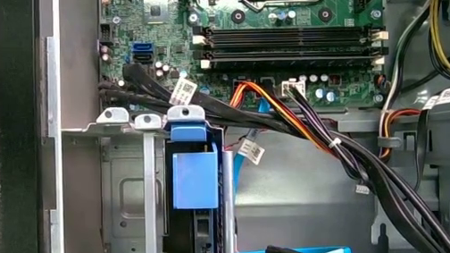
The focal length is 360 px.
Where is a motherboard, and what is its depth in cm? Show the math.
Location: (215, 5)
Endpoints: (100, 16), (382, 16)
Apparent size = 382 - 100 = 282 px
Real size ≈ 24.2 cm
Depth = focal length × real size / apparent size = 360 × 24.2 / 282 = 30.9 cm
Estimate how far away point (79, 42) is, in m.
0.249
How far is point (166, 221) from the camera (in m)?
0.172
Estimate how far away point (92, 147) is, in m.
0.290
